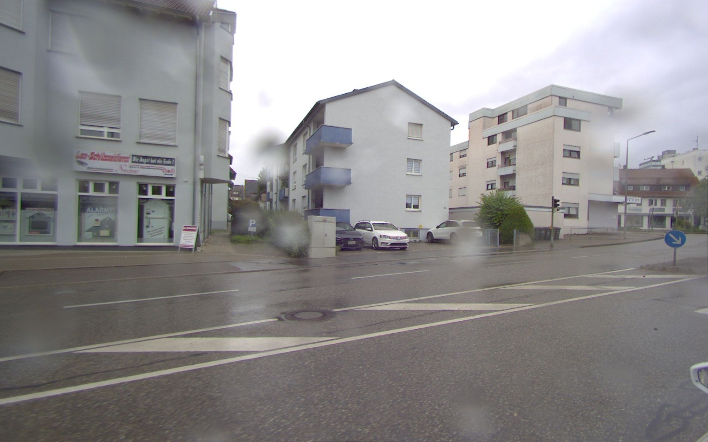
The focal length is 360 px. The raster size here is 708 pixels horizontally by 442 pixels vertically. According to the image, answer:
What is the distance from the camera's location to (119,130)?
14294 millimetres

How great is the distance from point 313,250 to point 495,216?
53.2 feet

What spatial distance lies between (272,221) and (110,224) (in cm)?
856

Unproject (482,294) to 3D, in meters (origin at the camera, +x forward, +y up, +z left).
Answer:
(7.42, -1.40, -2.57)

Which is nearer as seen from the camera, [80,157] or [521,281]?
[521,281]

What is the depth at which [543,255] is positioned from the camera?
16.0 meters

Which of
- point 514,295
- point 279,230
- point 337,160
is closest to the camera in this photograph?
point 514,295

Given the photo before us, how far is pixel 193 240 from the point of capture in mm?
14870

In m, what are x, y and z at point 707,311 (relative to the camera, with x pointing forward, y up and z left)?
(6.35, -1.48, -6.14)

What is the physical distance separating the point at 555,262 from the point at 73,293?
1795cm

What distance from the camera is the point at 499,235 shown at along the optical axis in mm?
24836

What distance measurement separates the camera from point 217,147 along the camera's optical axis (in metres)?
17.1

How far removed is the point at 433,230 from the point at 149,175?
59.5 feet

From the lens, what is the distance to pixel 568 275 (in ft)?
33.3

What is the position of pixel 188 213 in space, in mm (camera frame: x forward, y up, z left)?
(15200, 407, 7044)

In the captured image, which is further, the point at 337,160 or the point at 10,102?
the point at 337,160

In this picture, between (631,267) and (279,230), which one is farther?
(279,230)

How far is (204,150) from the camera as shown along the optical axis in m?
16.4

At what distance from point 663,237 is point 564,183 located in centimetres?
2812

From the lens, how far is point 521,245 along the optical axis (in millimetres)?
24056

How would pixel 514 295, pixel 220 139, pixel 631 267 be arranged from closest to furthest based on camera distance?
pixel 514 295
pixel 631 267
pixel 220 139

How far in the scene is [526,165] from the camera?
132 feet

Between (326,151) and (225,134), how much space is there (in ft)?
28.5
